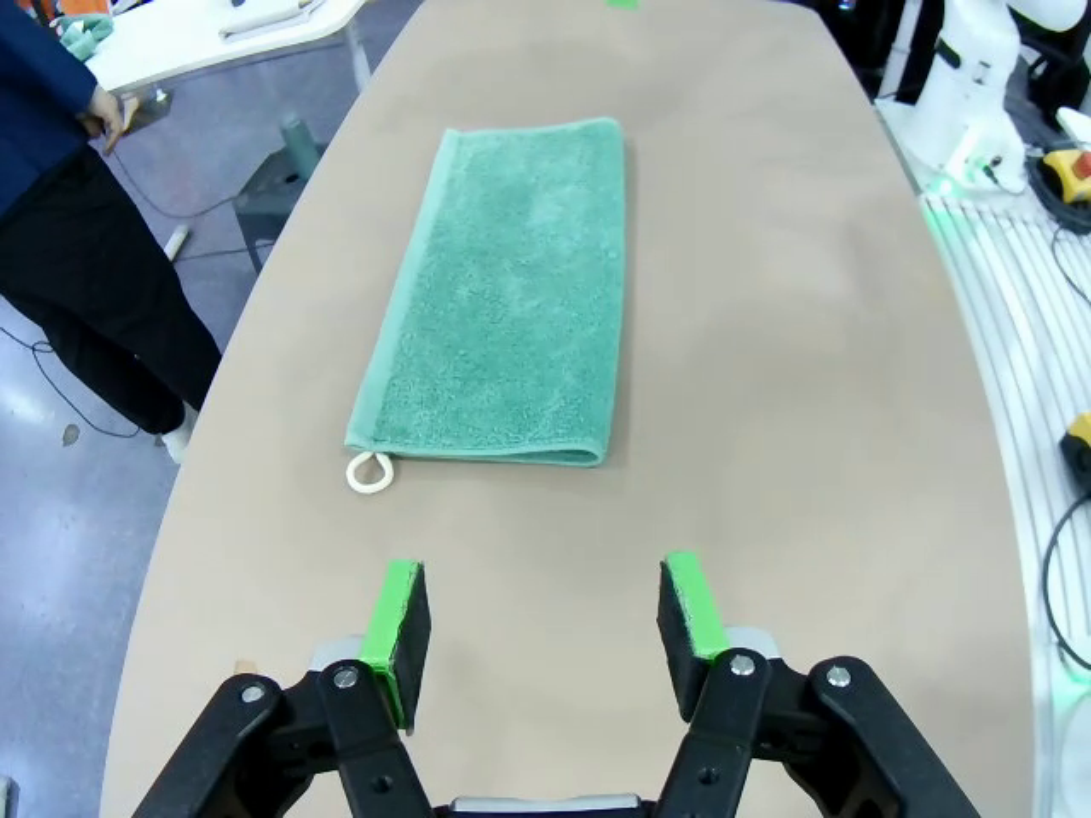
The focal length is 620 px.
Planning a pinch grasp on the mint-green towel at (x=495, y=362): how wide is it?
17.6 centimeters

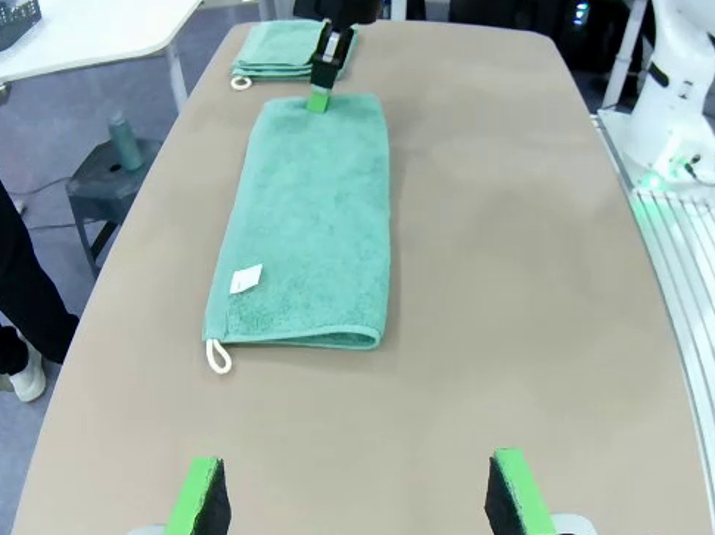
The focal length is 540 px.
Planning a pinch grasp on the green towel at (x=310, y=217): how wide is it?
17.1 centimeters

